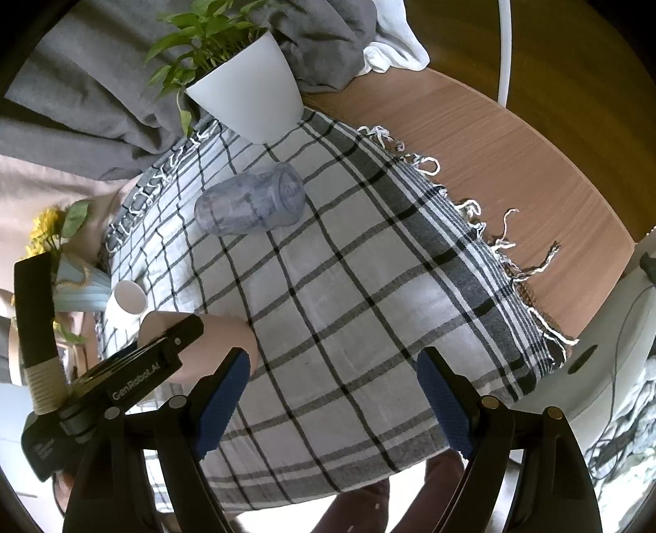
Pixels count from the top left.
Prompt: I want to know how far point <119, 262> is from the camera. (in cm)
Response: I'd estimate 45.9 centimeters.

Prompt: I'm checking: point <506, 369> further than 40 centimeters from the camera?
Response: nope

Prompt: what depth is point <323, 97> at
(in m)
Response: Estimated at 0.357 meters.

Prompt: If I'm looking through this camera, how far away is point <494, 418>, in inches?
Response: Roughly 2.3 inches.

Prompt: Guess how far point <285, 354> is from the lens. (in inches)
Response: 9.2 inches or so.

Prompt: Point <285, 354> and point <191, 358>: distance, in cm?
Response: That's roughly 9.1 centimeters.

